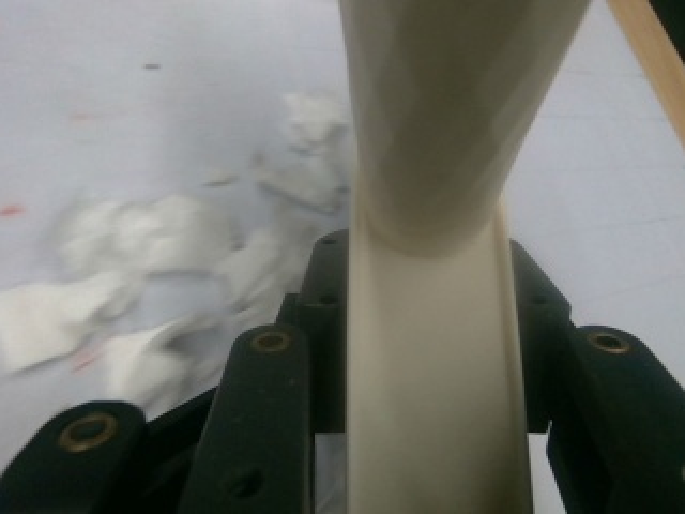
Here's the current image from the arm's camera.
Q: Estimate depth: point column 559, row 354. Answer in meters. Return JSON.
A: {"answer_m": 0.072}
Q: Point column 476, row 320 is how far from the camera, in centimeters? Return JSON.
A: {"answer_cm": 7.8}
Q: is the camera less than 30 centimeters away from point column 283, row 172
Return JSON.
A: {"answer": true}
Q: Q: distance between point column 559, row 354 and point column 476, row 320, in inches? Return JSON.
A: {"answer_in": 0.6}
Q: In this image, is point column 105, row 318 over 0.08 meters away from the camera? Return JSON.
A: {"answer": true}
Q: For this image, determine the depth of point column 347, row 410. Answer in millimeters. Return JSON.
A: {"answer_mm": 72}
